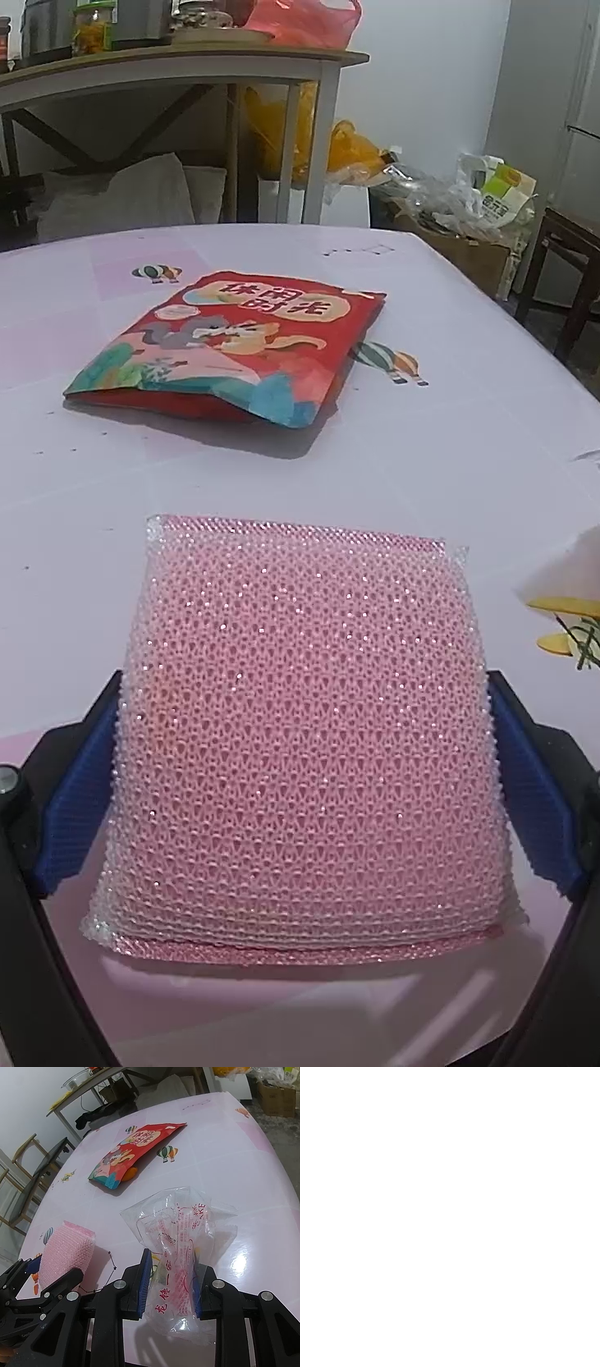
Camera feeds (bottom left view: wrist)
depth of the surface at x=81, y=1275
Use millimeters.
About 150 mm.
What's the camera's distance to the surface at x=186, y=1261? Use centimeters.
About 10.4 cm.
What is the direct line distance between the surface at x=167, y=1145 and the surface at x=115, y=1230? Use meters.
About 0.171 m.
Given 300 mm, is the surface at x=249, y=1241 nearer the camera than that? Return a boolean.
True
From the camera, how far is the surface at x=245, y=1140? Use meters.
About 0.194 m.
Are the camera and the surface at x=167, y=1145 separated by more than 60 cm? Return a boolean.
False
